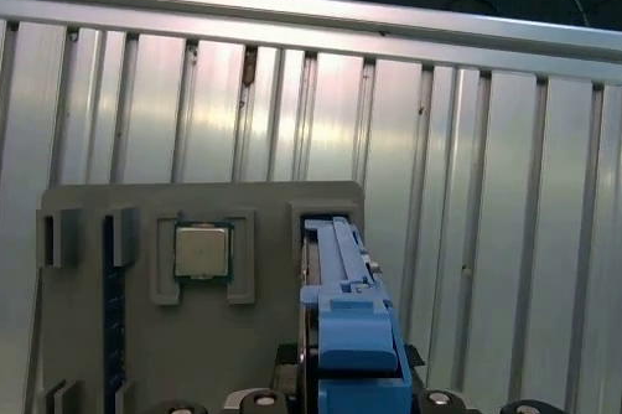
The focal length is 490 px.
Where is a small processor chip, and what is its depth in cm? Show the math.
Position in the image: (202, 251)
Edges: (203, 223), (203, 279)
Size in pixels = 279 − 223 = 56 px
Actual size ≈ 3.4 cm
Distance = focal length × actual size ÷ size in pixels = 490 × 3.4 ÷ 56 = 29.8 cm
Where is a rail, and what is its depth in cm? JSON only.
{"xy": [289, 4], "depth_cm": 32.9}
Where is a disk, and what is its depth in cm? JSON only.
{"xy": [347, 343], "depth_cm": 12.2}
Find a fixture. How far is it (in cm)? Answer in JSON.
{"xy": [265, 213], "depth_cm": 31.8}
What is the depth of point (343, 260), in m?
0.186
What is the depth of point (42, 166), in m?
0.323
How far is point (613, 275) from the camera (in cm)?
33.3
